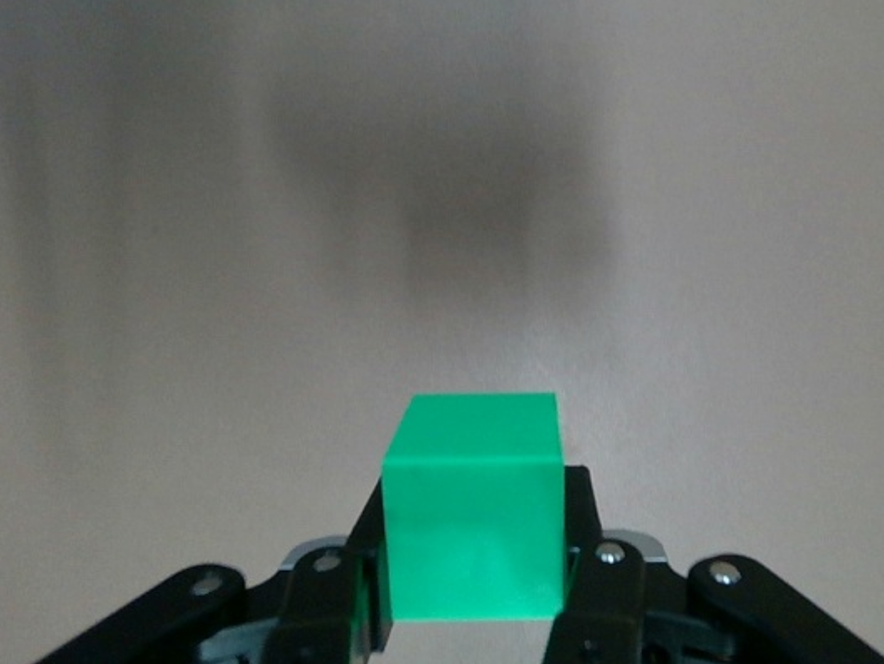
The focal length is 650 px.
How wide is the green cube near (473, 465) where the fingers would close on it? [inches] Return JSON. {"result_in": 1.4}
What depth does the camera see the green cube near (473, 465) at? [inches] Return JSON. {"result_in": 5.0}
